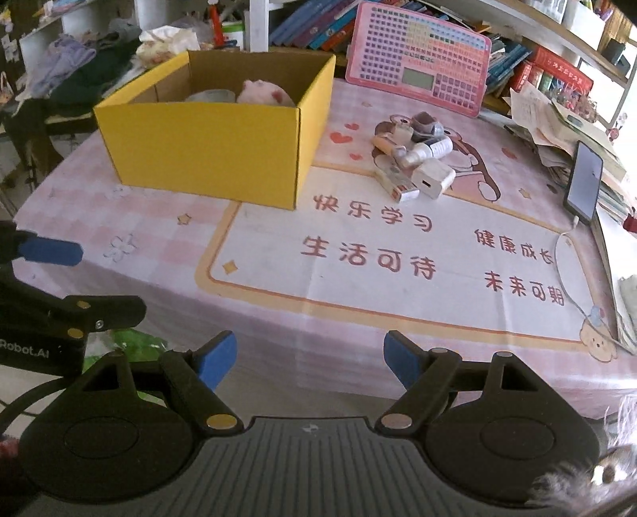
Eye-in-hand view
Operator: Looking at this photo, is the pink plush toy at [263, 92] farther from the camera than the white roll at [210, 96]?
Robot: No.
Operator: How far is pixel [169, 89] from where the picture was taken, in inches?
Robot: 14 inches.
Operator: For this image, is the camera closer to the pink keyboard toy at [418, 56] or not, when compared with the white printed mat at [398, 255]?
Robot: No.
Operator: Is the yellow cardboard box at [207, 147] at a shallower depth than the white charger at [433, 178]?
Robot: Yes.
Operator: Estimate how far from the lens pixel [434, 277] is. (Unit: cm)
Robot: 27 centimetres.
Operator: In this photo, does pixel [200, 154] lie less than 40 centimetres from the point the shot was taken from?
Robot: Yes.
